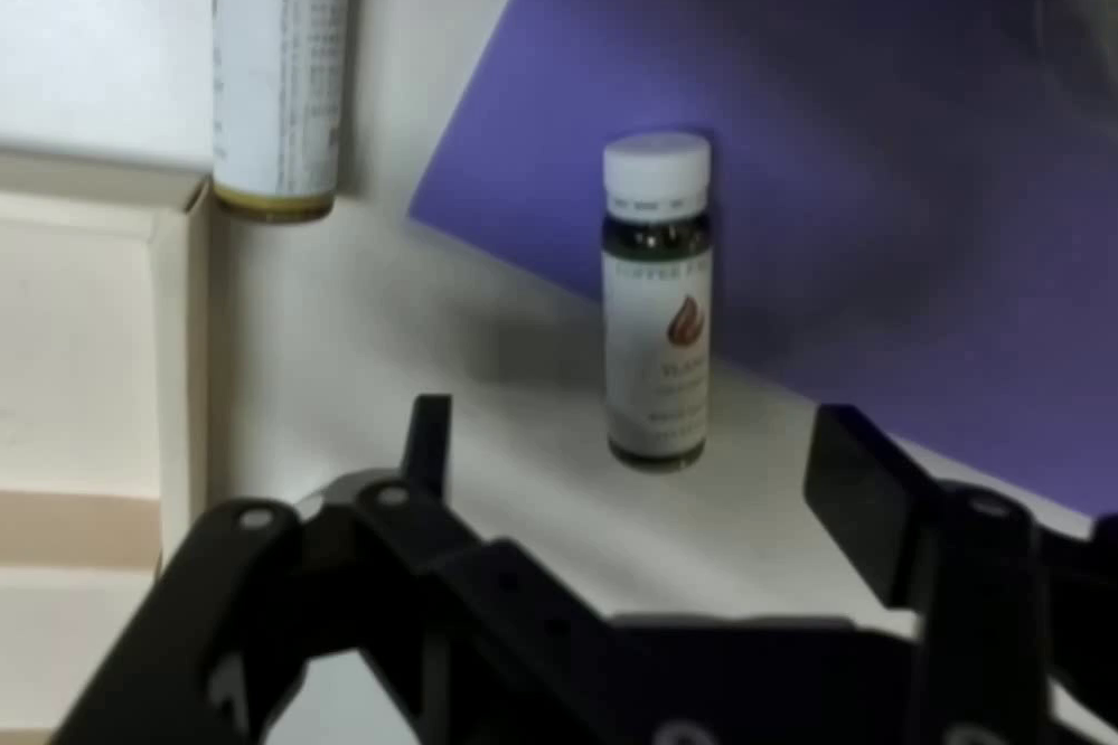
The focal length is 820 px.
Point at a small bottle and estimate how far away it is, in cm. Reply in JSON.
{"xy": [656, 355], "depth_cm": 19.2}
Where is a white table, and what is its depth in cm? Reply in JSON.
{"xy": [392, 286], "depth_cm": 19.5}
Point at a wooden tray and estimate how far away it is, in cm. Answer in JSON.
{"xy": [181, 365], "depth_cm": 17.7}
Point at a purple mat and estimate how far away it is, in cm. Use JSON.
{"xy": [828, 197], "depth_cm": 19.4}
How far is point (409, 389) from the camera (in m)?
0.209
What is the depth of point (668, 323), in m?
0.188
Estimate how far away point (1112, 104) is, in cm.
18.0
